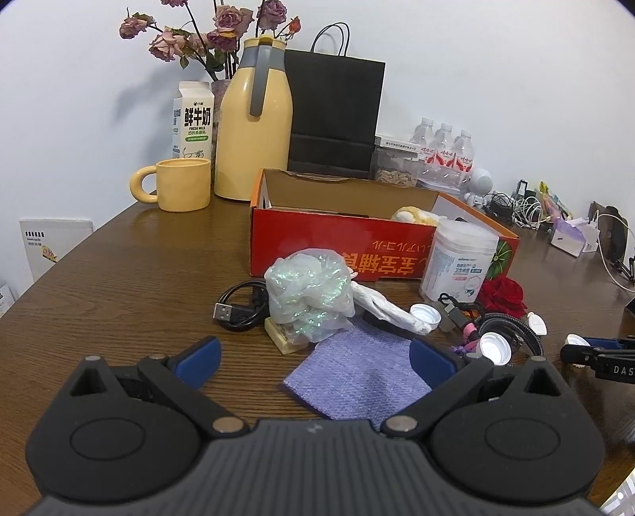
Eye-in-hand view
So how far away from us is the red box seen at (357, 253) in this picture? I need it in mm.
288 millimeters.
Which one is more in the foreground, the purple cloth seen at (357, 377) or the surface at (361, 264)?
The purple cloth seen at (357, 377).
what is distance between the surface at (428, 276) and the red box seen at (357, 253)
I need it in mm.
75 millimeters.
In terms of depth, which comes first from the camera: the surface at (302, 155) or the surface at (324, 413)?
The surface at (324, 413).
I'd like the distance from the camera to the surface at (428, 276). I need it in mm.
279 millimeters.
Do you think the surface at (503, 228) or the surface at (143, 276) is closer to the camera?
The surface at (143, 276).
